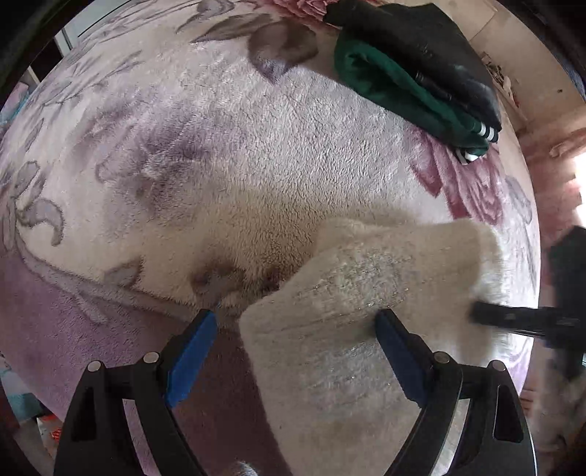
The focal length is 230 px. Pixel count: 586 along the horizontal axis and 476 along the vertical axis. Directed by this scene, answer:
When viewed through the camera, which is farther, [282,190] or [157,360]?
[282,190]

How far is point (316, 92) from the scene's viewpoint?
22.5cm

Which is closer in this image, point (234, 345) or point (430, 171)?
point (234, 345)

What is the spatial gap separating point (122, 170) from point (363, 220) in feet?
0.806

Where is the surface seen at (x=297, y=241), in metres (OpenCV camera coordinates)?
(0.001, -0.005, 0.194)

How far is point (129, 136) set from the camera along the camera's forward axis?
166 mm

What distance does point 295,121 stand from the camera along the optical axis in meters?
0.213

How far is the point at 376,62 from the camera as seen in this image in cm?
19.3

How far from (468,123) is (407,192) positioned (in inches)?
6.83

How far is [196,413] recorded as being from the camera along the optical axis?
0.149 meters

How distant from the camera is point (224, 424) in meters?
0.154

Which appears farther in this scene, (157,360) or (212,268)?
(212,268)

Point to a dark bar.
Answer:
(513,318)

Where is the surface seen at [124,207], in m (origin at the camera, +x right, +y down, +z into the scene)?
(-0.155, -0.036, 0.159)

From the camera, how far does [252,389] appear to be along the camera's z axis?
16.6 centimetres

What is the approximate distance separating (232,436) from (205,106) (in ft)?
1.091

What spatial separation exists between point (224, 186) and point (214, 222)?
0.110ft

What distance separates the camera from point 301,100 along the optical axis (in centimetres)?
21.8
